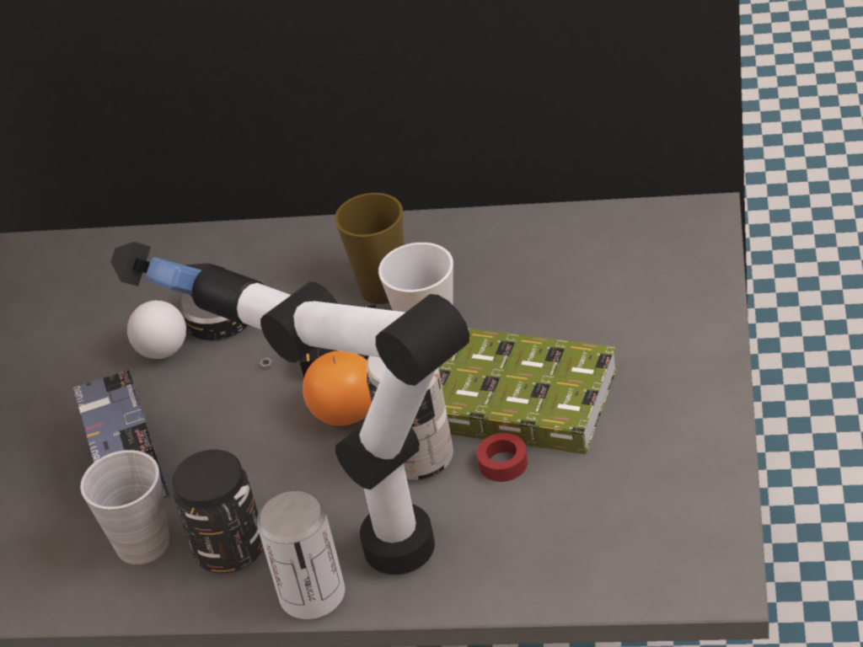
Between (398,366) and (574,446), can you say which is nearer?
(398,366)

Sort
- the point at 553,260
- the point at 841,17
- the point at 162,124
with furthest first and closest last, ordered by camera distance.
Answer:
the point at 841,17 → the point at 162,124 → the point at 553,260

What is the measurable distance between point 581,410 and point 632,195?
54.9 centimetres

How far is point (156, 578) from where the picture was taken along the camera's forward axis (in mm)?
1889

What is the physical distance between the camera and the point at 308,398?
1.983 m

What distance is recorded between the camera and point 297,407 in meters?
2.047

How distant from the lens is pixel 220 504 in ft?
5.951

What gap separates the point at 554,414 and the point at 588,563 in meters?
0.181

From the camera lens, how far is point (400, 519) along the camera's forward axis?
1.817 meters

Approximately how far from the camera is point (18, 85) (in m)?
2.369

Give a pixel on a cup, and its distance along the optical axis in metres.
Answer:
(135,520), 1.851 metres

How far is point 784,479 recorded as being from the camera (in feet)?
9.160

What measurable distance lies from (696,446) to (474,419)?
23.2 cm

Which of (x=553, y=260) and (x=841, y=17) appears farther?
(x=841, y=17)

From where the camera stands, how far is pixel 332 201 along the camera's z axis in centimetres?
245.9

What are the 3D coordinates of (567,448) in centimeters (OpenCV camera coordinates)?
(14.2, 13.0, 193.9)

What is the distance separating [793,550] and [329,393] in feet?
3.259

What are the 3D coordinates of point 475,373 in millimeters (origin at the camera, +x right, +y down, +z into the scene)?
(48, 54, 2000)
